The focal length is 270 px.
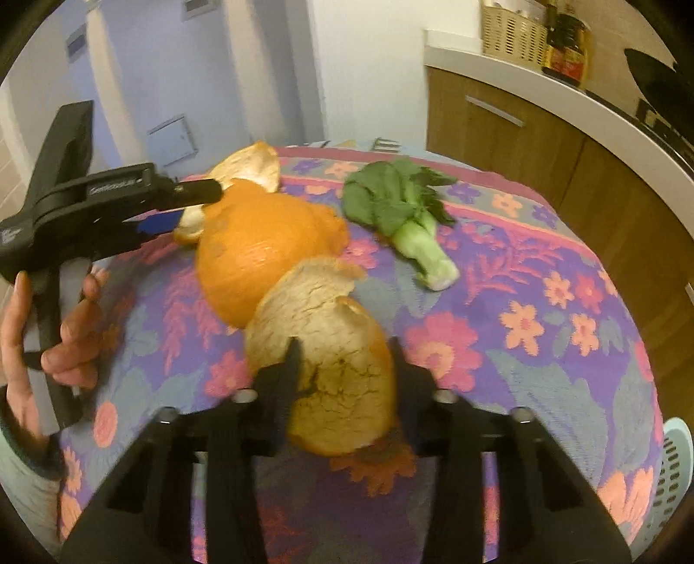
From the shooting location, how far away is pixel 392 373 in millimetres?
97

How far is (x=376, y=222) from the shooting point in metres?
0.169

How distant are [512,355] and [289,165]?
0.857ft

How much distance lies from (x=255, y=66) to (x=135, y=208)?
765 millimetres

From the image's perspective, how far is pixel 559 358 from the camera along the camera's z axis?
0.356 ft

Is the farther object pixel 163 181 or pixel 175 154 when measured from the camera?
pixel 175 154

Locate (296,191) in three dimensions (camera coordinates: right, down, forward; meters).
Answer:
(-0.044, -0.080, 0.224)

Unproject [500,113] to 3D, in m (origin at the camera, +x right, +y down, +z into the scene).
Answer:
(0.261, -0.285, 0.330)

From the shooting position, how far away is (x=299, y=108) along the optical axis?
0.743 metres

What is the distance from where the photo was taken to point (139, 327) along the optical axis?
0.153 meters

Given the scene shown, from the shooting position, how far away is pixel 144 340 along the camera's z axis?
5.76 inches

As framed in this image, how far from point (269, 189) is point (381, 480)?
0.696ft

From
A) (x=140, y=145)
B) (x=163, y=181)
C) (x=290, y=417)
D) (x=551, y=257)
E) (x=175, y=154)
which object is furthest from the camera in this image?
(x=175, y=154)

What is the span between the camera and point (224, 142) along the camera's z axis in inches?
64.19

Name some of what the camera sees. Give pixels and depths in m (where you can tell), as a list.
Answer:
- blue basket [672,477]
- larger orange peel [260,256]: 0.123 m
- green vegetable [404,213]: 0.157 m

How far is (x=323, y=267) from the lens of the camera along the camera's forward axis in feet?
0.404

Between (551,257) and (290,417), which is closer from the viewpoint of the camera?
(290,417)

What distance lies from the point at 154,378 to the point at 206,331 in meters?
0.050
